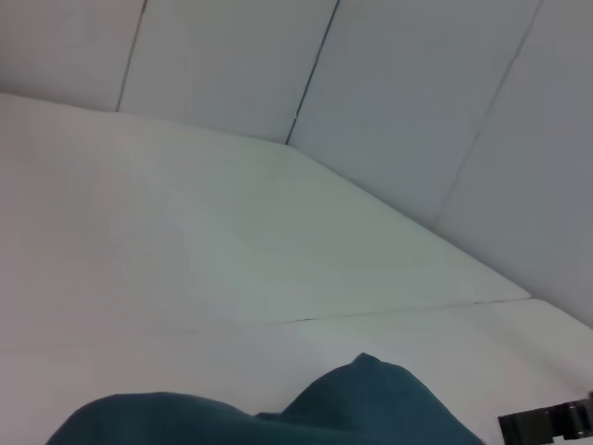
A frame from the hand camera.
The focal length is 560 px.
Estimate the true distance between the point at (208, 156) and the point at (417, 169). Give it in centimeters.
36.7

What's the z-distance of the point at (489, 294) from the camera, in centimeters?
75.5

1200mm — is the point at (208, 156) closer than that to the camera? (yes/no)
Yes

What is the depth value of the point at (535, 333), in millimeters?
676

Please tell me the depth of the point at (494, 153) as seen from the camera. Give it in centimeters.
89.0

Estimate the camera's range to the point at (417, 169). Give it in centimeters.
99.1

